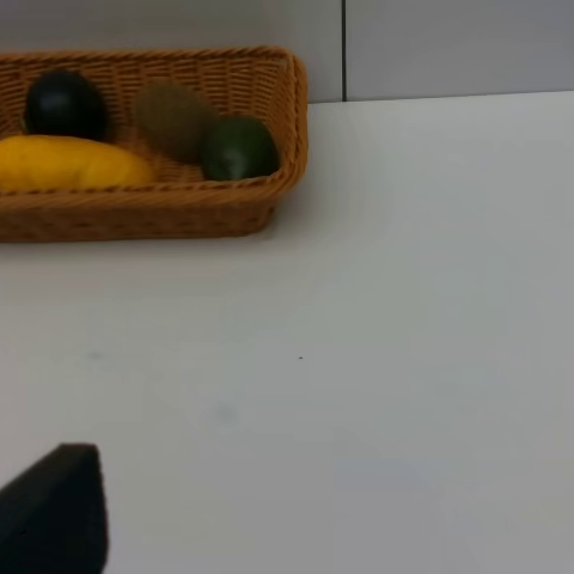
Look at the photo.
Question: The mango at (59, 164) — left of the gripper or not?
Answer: yes

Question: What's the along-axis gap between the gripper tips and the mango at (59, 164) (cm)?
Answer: Close to 38.5 cm.

